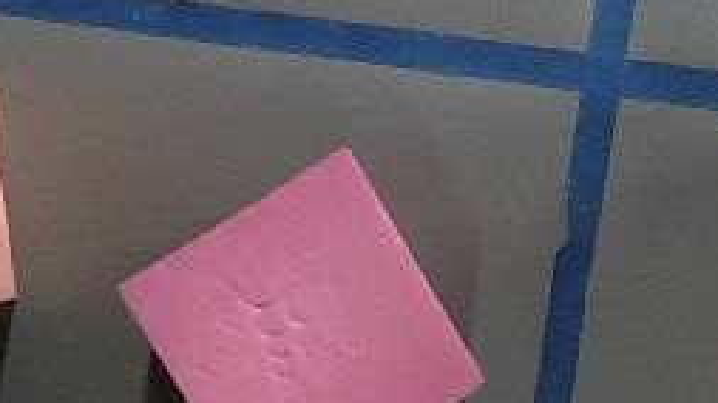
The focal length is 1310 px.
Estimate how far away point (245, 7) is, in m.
0.340
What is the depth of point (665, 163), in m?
0.342
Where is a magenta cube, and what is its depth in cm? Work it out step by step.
Location: (299, 324)
Edges: (189, 402), (415, 266)
Size in the image = sqrt((415 - 189)^2 + (402 - 266)^2) = 264 px
True size ≈ 5.9 cm
Distance = focal length * true size / size in the image = 1310 * 5.9 / 264 = 29.3 cm
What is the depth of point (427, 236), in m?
0.345
